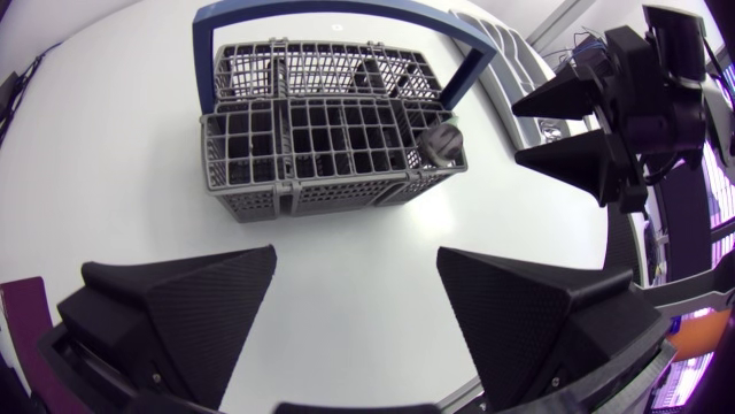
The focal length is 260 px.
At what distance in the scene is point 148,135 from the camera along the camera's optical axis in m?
0.26

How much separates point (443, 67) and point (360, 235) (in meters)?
0.37

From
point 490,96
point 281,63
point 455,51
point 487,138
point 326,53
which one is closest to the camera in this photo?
point 281,63

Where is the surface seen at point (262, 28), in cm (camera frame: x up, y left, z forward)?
(27.3, 16.2, 36.6)

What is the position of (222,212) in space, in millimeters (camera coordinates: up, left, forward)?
(-28, 151, 263)

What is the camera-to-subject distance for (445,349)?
0.28 meters

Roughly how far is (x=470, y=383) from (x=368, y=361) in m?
0.17

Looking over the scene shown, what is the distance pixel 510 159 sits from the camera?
421mm

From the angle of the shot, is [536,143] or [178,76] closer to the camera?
[178,76]

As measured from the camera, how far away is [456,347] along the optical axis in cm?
28.3

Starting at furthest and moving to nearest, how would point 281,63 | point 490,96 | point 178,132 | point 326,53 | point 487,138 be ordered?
1. point 490,96
2. point 487,138
3. point 178,132
4. point 326,53
5. point 281,63

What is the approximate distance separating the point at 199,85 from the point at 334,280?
0.23m

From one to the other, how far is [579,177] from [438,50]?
17.11 inches

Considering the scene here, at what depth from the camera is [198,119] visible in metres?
0.29

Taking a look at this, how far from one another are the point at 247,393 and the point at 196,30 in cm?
33.1

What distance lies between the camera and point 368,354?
25.5 cm

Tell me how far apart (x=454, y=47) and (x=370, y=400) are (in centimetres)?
65.2

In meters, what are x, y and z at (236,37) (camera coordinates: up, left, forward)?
(0.248, 0.200, 0.346)

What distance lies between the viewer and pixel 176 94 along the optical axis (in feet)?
0.94

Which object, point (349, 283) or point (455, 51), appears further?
point (455, 51)

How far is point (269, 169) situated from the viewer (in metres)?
0.18

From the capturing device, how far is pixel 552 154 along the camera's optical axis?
14.2cm

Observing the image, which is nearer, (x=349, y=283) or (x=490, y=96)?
(x=349, y=283)
